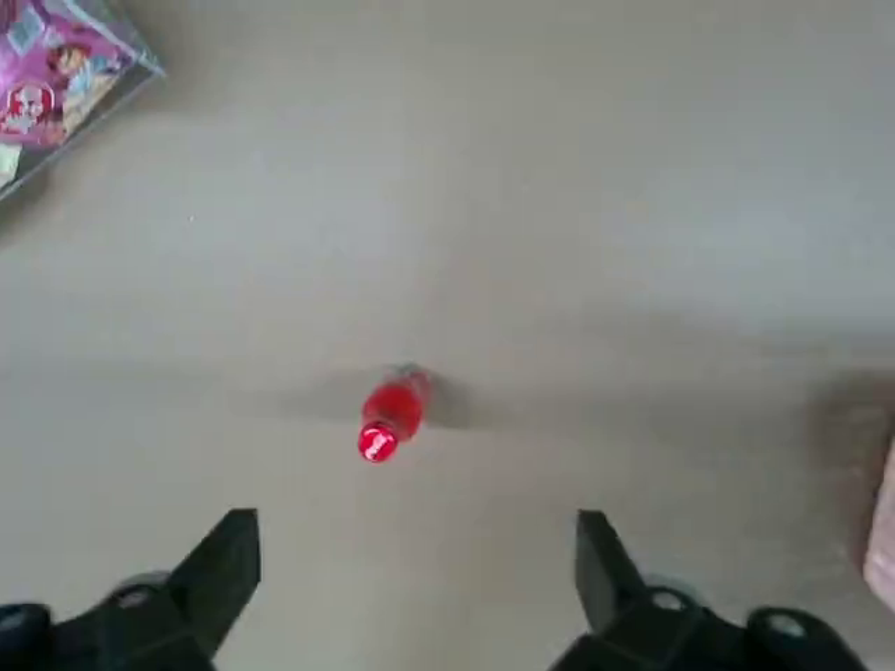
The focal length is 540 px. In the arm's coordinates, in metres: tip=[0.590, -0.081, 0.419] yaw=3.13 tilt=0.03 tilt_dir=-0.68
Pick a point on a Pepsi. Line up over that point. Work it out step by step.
Pepsi: pixel (392, 417)
Going straight down, the gripper lands at: (457, 346)
Error right in the image ≈ -0.049 m
Error up in the image ≈ -0.038 m
Image right, in the arm's axes = (cos(yaw), sin(yaw)) = (cos(3.13), sin(3.13)) = (-1.000, 0.012)
Image up, in the arm's axes = (-sin(yaw), cos(yaw)) = (-0.012, -1.000)
Move = error right * image right + error up * image up = -0.049 * (-1.000, 0.012) + (-0.038) * (-0.012, -1.000) = (0.049, 0.037) m
Goal = tip + move = (0.590, -0.081) + (0.049, 0.037) = (0.639, -0.044) m
Distance to move = sqrt(0.049^2 + 0.037^2) = 0.061 m
Lined up before the move (within 0.02 m)? 0.061 >= 0.02, so no
